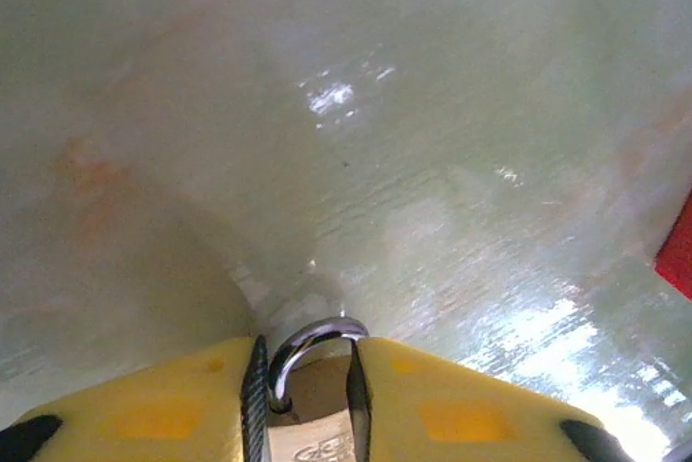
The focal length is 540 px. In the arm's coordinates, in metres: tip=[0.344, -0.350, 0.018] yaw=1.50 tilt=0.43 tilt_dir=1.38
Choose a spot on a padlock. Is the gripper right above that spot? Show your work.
Padlock: at (309, 450)
Where the gripper would land: (308, 329)
Error right in the picture ≈ -0.003 m
Error up in the picture ≈ -0.026 m
Picture right, in the arm's axes = (cos(yaw), sin(yaw)) = (cos(1.50), sin(1.50)) = (0.071, 0.997)
Picture up, in the arm's axes = (-sin(yaw), cos(yaw)) = (-0.997, 0.071)
Move = error right * picture right + error up * picture up = -0.003 * (0.071, 0.997) + (-0.026) * (-0.997, 0.071) = (0.026, -0.005) m
Target = tip + move = (0.344, -0.350) + (0.026, -0.005) = (0.370, -0.355) m
Length of the move = sqrt(0.026^2 + (-0.005)^2) = 0.026 m
Lined up (within 0.02 m)? 0.026 >= 0.02, so no
